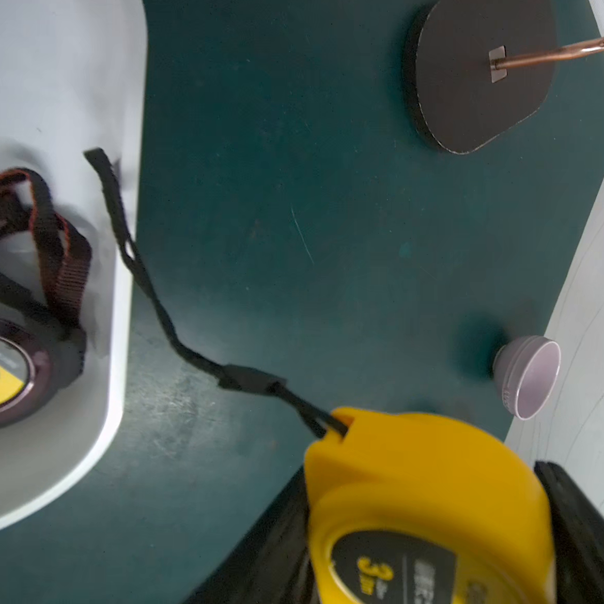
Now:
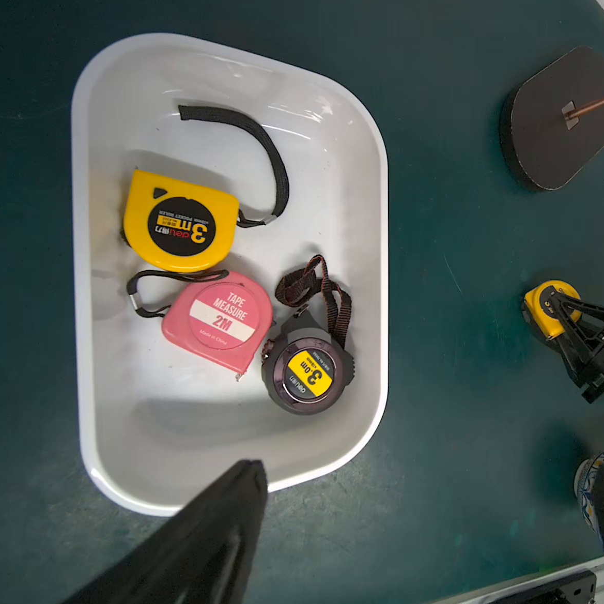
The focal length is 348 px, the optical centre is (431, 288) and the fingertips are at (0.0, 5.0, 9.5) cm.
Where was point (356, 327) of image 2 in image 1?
[96, 292]
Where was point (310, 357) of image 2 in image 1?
out of view
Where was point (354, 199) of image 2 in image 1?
[107, 87]
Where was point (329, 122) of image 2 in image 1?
out of view
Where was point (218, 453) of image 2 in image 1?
out of view
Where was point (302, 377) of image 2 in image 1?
out of view
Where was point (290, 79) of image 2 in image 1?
out of view
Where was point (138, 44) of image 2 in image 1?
out of view
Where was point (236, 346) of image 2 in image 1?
out of view
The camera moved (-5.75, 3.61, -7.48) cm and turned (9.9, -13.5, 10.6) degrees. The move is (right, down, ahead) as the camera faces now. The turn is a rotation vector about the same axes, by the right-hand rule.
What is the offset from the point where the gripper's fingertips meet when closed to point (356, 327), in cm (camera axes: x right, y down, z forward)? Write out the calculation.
Same point in image 1: (96, 292)
Lens distortion: small
Corrected for the turn = (96, 292) rotated by (-9.9, 13.5, -10.6) degrees = (230, 394)
Disparity in x = 230 − 356 = -126 px
Pixels from centre = 230 − 431 = -201 px
Depth = (focal length × move right − pixels from centre × move ahead) / disparity = (348 × (-5.75) − (-201) × (-7.48)) / (-126) = (-2001 − 1503.48) / (-126) = -3504.48 / (-126) = 27.8 cm
Right of the camera ≈ -6.0 cm
Down from the camera ≈ 2.9 cm
Offset = (right, down, depth) − fingertips = (-6.0, 2.9, 27.8) − (0.0, 5.0, 9.5) = (-6.0, -2.1, 18.3) cm
Between the fingers? no
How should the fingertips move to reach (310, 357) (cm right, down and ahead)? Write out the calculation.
Same point in image 1: out of view, so can't triangulate
Depth by eye ≈ 24.9 cm
Right of the camera ≈ -8.7 cm
Down from the camera ≈ 4.6 cm
Offset = (right, down, depth) − fingertips = (-8.7, 4.6, 24.9) − (0.0, 5.0, 9.5) = (-8.7, -0.4, 15.4) cm
Between the fingers? no
